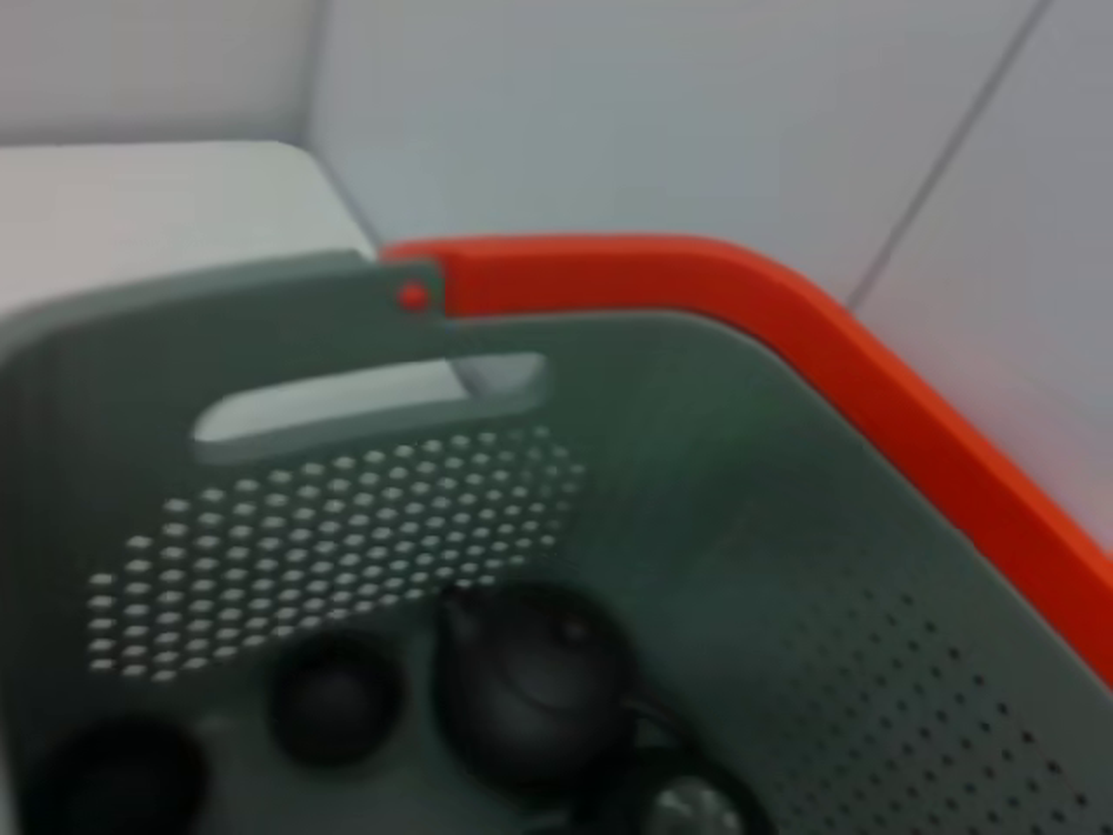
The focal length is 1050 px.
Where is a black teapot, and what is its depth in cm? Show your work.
Location: (534, 668)
Edges: (534, 585), (534, 788)
Size in the image = 788 − 585 = 203 px
Actual size ≈ 7.3 cm
Distance = focal length × actual size / size in the image = 1050 × 7.3 / 203 = 37.8 cm
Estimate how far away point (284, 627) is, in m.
0.373
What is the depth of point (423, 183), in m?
0.572
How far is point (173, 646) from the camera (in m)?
0.347
